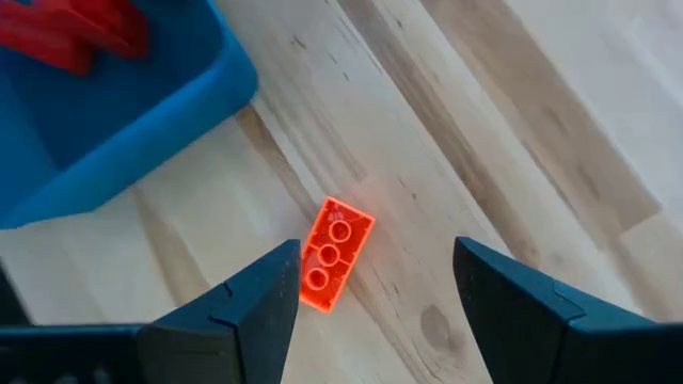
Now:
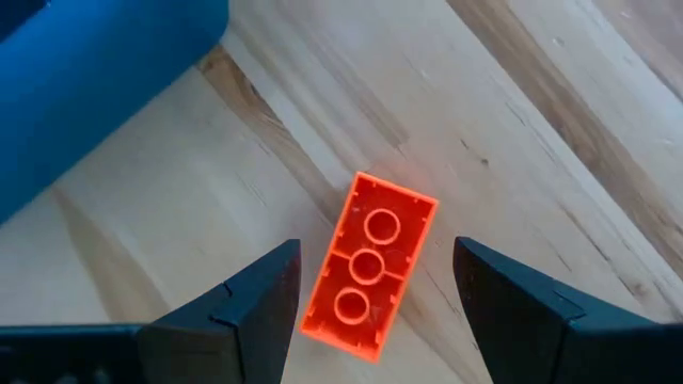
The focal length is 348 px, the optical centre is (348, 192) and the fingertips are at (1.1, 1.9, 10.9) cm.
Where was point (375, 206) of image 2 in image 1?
[336, 218]
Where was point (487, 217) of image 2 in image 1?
[412, 231]
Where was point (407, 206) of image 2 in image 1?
[356, 220]
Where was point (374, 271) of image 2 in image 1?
[333, 258]
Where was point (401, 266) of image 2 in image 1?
[349, 256]
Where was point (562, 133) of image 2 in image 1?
[465, 182]
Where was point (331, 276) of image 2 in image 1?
[306, 259]
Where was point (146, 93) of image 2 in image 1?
[200, 131]
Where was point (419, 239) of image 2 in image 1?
[361, 241]
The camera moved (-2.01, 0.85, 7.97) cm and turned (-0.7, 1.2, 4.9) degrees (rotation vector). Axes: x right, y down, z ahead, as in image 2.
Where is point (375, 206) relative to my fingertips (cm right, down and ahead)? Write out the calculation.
Match in image 1: (336, 218)
Lens distortion: small
With the camera's turn undone = (336, 218) rotated by (0.7, -1.2, -4.9) degrees = (331, 215)
Disparity in x = 331 − 375 = -44 px
Pixels from centre = 331 − 348 = -17 px
Depth = (focal length × move right − pixels from centre × move ahead) / disparity = (348 × (-2.01) − (-17) × 7.97) / (-44) = (-699.48 − (-135.49)) / (-44) = -563.99 / (-44) = 12.8 cm
Right of the camera = (x − centre x) × depth / focal length = (375 − 348) × 12.8 / 348 = 1.0 cm
Down from the camera = (y − centre y) × depth / focal length = (206 − 192) × 12.8 / 348 = 0.5 cm
From the fingertips = (right, down, depth) − fingertips = (1.0, 0.5, 12.8) − (1.1, 1.9, 10.9) = (-0.1, -1.4, 1.9) cm
Is that point where the fingertips would close? no
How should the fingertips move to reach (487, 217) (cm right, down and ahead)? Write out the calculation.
Match in image 1: (412, 231)
Lens distortion: small
With the camera's turn undone = (412, 231) rotated by (0.7, -1.2, -4.9) degrees = (407, 221)
Disparity in x = 407 − 487 = -80 px
Pixels from centre = 407 − 348 = 59 px
Depth = (focal length × move right − pixels from centre × move ahead) / disparity = (348 × (-2.01) − 59 × 7.97) / (-80) = (-699.48 − 470.23) / (-80) = -1169.71 / (-80) = 14.6 cm
Right of the camera = (x − centre x) × depth / focal length = (487 − 348) × 14.6 / 348 = 5.8 cm
Down from the camera = (y − centre y) × depth / focal length = (217 − 192) × 14.6 / 348 = 1.0 cm
From the fingertips = (right, down, depth) − fingertips = (5.8, 1.0, 14.6) − (1.1, 1.9, 10.9) = (4.7, -0.9, 3.7) cm
Is that point where the fingertips would close? no
